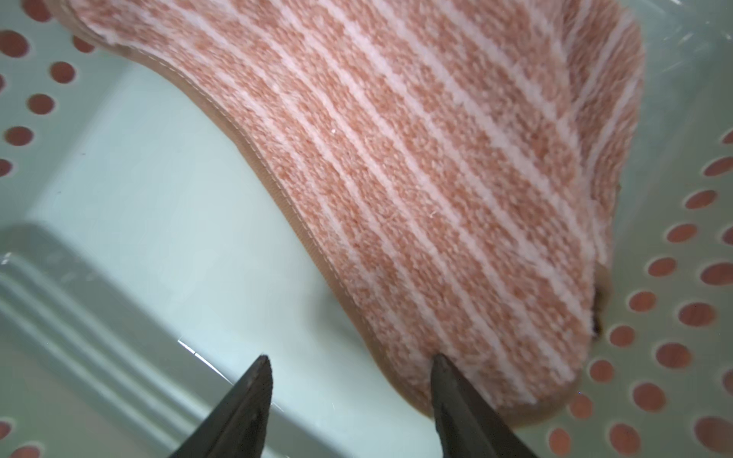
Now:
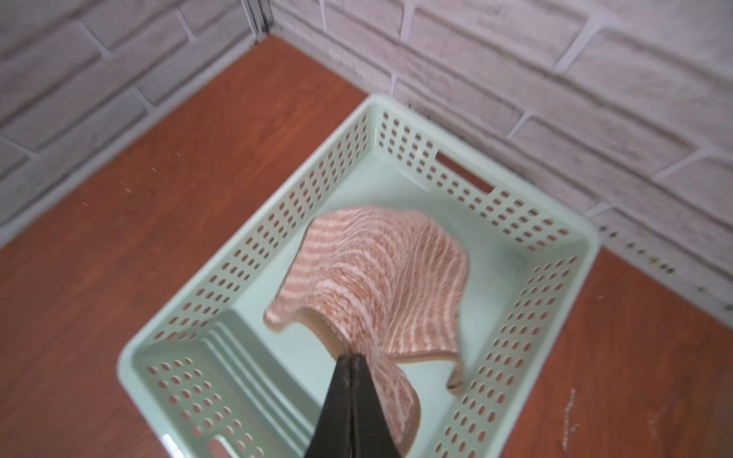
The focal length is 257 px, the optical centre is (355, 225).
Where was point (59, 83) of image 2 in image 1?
out of view
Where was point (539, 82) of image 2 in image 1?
out of view
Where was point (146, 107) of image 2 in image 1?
out of view
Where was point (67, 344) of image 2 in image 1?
out of view
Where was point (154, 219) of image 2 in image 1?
out of view
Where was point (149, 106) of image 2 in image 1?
out of view
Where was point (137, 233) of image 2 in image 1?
out of view
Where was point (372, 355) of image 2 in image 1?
moved
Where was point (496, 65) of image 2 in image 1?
out of view
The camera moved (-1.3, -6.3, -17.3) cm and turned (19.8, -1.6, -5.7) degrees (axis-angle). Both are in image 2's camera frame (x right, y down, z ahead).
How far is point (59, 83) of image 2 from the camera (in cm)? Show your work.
Same point in image 1: out of view, so can't triangulate
Depth by eye ≈ 34.7 cm
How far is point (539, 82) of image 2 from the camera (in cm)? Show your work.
Same point in image 1: out of view, so can't triangulate
Depth by eye ≈ 26.5 cm
